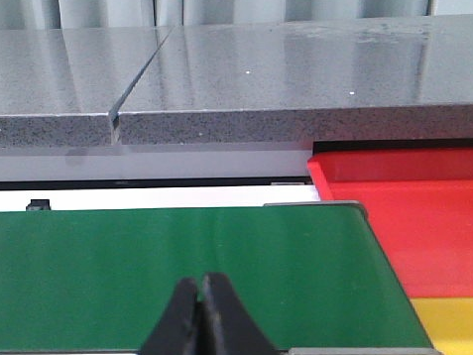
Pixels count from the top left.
For the green conveyor belt at x=40, y=281 to switch to the other side of the gripper, must it move left or right in the camera's view? Format: JSON
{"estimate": "right"}

With pixel x increasing to the right, is the image centre's x minus the green conveyor belt at x=40, y=281's x-coordinate positive or negative? Format: JSON
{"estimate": "positive"}

